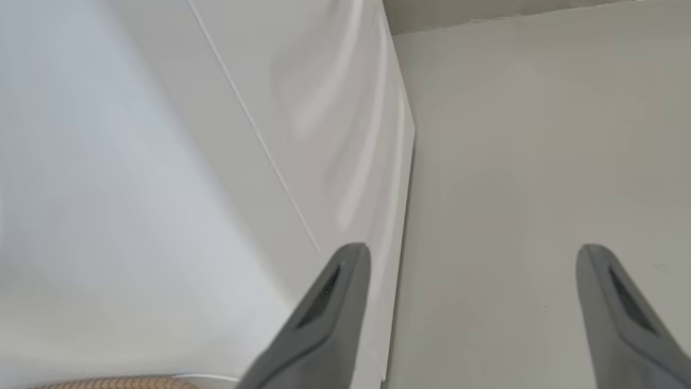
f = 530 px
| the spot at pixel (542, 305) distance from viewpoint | 47 centimetres |
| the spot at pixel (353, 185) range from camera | 43 centimetres |
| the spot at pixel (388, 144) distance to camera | 56 centimetres |
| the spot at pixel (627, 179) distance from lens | 54 centimetres |
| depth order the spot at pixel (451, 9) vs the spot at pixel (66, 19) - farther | the spot at pixel (451, 9) |
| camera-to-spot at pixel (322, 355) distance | 8 centimetres |
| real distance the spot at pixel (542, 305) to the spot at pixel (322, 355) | 44 centimetres |
